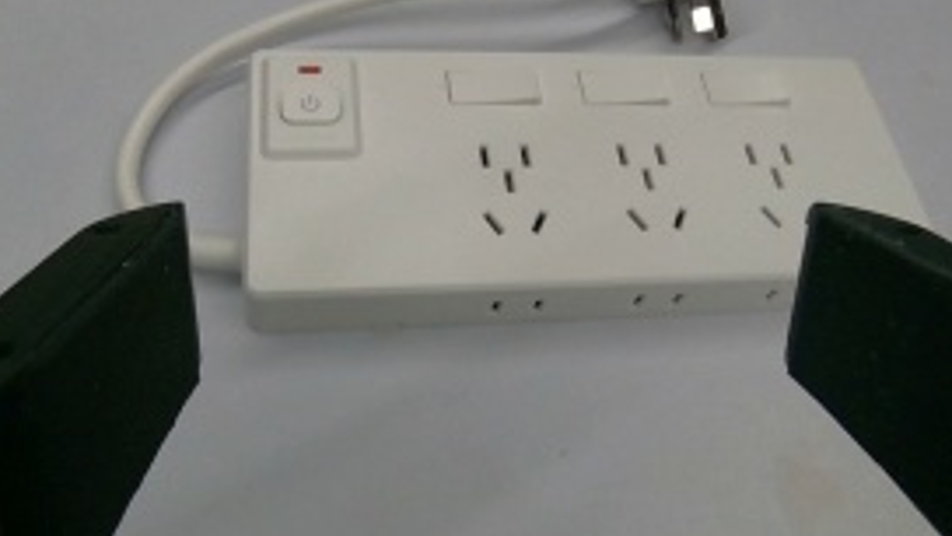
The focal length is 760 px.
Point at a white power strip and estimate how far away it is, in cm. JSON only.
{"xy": [488, 187], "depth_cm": 22.5}
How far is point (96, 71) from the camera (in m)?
0.26
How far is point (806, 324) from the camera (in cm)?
9.8
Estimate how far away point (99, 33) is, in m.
0.26
